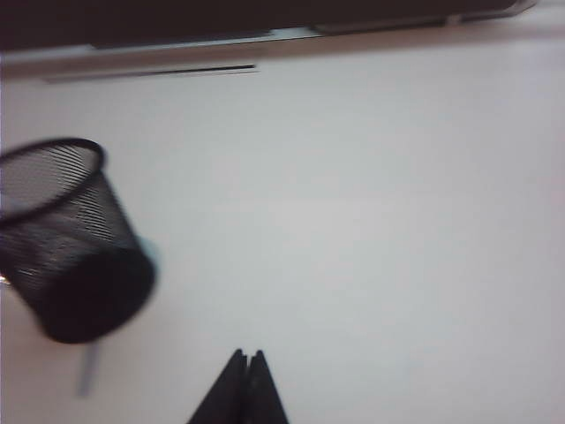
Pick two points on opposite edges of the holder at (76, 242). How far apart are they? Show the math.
Actual size ≈ 13.3 cm
Edges: (21, 146), (107, 334)
Size in pixels = √((107 − 21)² + (334 − 146)²) = 207 px
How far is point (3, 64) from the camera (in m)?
0.824
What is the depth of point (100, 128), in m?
0.514
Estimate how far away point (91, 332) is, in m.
0.259
